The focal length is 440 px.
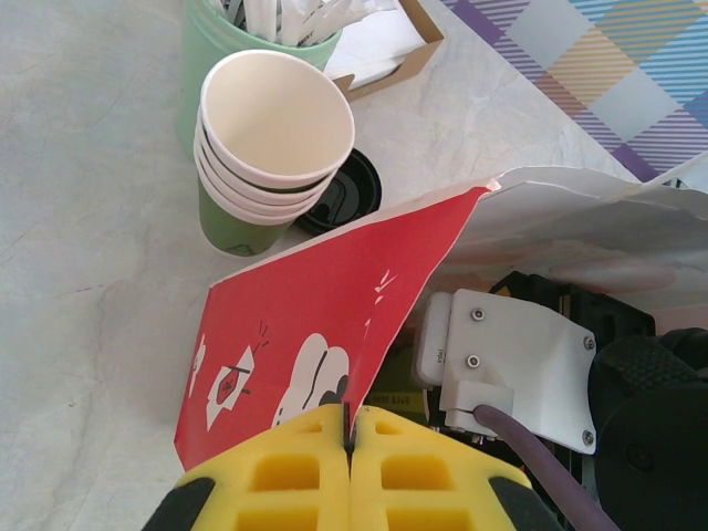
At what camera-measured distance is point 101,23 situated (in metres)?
0.40

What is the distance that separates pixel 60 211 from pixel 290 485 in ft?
1.12

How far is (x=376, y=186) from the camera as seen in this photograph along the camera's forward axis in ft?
1.33

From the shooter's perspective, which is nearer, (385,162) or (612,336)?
(612,336)

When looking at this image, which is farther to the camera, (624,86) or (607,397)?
(624,86)

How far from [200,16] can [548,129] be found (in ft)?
1.66

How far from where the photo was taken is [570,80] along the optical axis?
2.198 feet

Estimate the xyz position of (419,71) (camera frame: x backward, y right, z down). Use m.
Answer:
(-0.530, 0.088, -0.240)

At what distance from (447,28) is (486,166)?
0.22m

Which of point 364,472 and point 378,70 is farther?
point 378,70

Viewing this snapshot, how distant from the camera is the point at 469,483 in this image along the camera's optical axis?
6.2 cm

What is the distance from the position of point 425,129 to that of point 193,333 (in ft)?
1.14

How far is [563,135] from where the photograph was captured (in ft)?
2.01

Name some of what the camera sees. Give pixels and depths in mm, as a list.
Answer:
- loose round black lid (345, 190): 411 mm

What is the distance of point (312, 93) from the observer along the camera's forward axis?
271 millimetres

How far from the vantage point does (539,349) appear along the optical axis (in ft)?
0.58

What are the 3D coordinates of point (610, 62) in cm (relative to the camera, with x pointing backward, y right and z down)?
(-62.5, 38.2, -29.7)

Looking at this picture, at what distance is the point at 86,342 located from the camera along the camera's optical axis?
1.006ft
